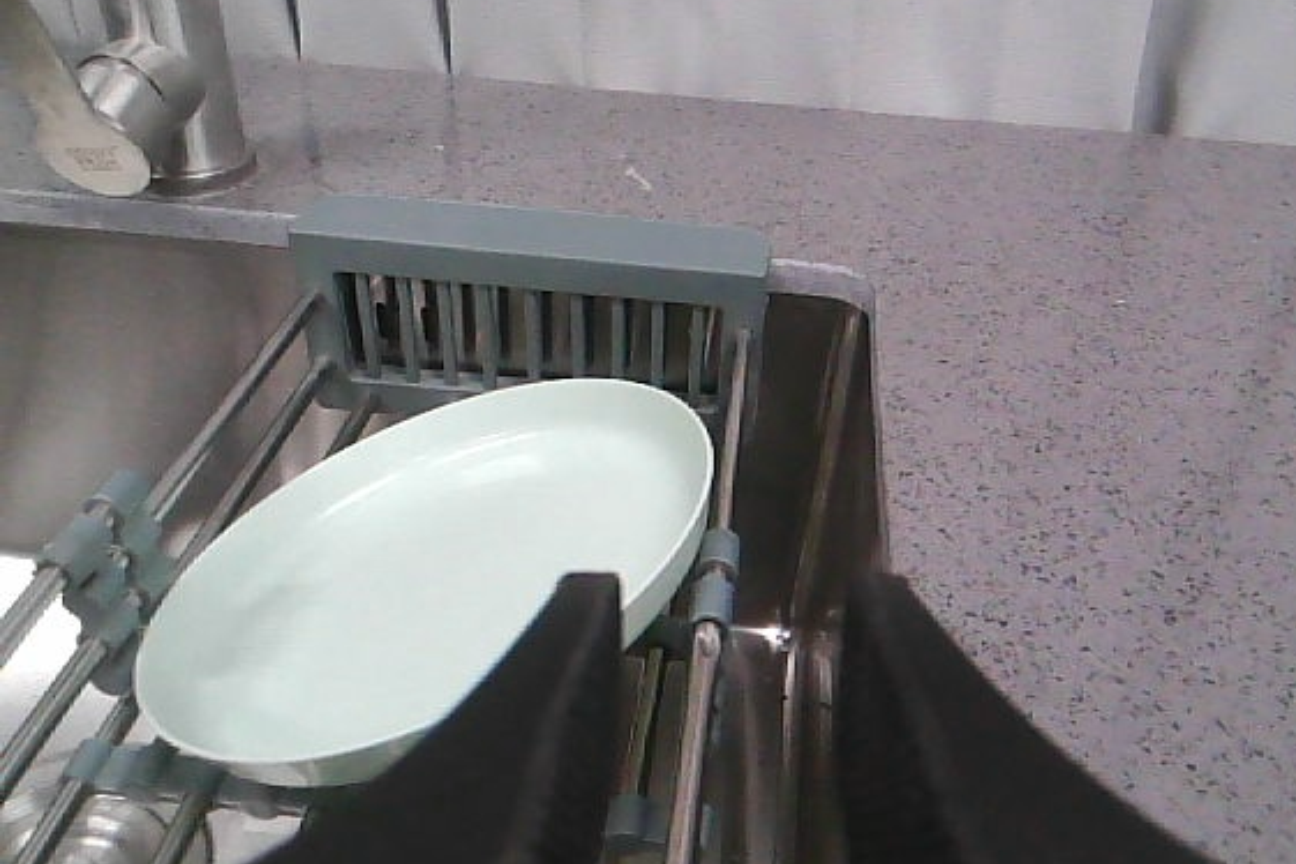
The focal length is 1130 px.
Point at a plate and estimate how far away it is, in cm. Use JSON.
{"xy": [442, 557], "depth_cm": 38.8}
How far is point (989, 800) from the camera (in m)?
0.075
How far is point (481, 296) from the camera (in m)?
0.478
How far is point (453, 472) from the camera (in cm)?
42.5
